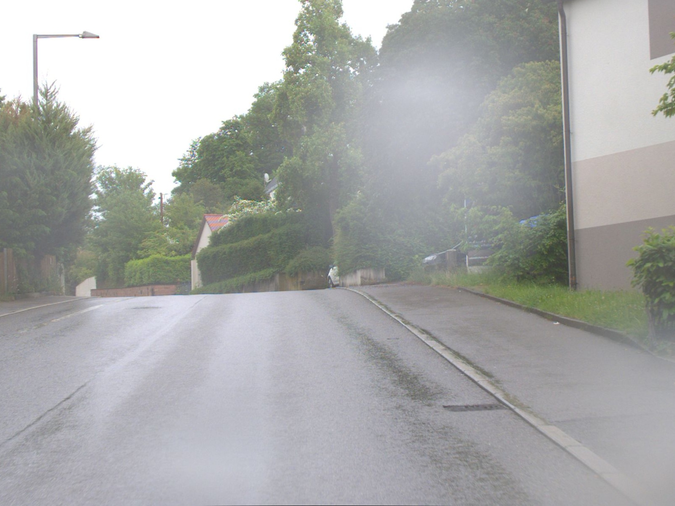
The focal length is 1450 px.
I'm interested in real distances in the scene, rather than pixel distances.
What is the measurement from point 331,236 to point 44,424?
209 ft

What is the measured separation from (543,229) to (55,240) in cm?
1750

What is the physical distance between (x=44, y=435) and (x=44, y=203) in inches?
1170

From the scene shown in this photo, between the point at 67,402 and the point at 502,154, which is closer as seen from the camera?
the point at 67,402

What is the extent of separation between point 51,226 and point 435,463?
31.3m

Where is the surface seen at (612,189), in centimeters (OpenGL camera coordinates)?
(505, 116, -2661)

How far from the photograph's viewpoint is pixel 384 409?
12337 mm

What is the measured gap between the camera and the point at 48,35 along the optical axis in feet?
146

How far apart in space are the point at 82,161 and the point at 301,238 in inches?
1343

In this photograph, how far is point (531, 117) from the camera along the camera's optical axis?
112 ft

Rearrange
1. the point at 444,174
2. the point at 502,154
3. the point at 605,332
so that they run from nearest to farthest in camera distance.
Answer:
the point at 605,332
the point at 502,154
the point at 444,174

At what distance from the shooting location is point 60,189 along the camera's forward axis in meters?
39.9

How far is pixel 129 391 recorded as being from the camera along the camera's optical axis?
14132 millimetres

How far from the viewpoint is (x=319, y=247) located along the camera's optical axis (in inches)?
2929

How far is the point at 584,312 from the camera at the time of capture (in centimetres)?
2064

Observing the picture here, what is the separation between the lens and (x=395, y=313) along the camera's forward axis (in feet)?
86.5

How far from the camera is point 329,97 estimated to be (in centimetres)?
7357

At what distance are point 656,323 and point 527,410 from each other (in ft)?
19.0

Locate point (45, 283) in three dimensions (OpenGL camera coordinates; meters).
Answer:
(-8.46, -0.87, -41.73)

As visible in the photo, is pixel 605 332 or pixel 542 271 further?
pixel 542 271

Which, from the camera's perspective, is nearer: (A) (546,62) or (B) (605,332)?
(B) (605,332)

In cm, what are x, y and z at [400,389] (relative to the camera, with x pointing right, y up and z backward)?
(61, -131, -1397)

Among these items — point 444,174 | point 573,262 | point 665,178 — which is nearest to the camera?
point 665,178
